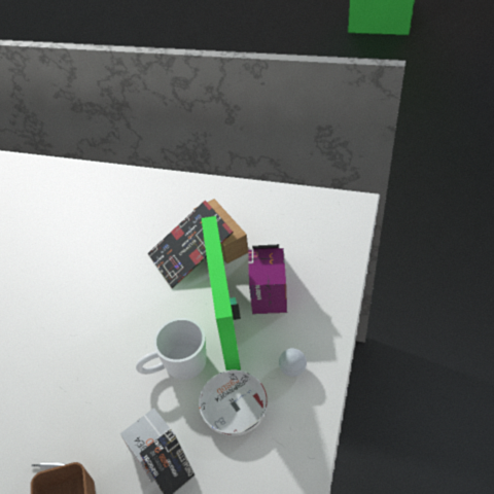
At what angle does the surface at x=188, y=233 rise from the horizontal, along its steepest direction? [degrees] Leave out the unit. 25
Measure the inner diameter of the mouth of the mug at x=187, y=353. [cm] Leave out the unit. 6.7
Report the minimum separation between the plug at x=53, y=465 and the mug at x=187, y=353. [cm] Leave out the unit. 15.4
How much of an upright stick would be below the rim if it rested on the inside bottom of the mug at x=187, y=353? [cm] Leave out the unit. 5.6
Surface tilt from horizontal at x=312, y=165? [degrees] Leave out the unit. 90
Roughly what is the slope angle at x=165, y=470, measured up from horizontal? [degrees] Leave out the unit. 78
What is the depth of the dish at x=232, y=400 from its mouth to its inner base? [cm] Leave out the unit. 1.9
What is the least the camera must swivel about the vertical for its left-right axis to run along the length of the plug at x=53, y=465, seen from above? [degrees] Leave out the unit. 1
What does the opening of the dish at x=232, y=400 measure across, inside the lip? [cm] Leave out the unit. 9.2
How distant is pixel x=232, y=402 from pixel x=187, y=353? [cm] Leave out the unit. 10.7
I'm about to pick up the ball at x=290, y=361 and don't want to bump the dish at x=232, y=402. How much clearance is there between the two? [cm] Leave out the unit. 3.6
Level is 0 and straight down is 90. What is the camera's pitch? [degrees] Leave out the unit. 48
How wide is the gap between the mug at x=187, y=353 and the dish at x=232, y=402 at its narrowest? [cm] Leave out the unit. 2.6
